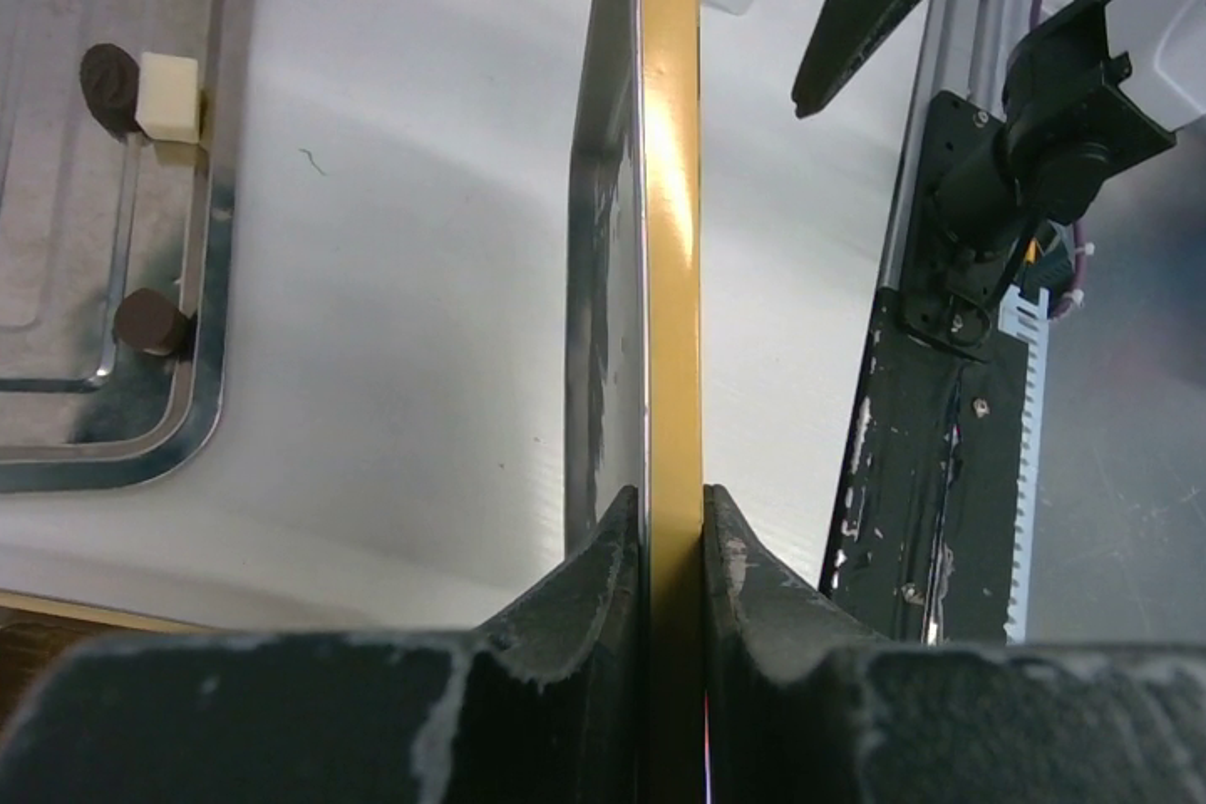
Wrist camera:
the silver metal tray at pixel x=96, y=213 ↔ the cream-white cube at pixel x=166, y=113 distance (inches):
2.1
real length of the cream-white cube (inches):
1.5
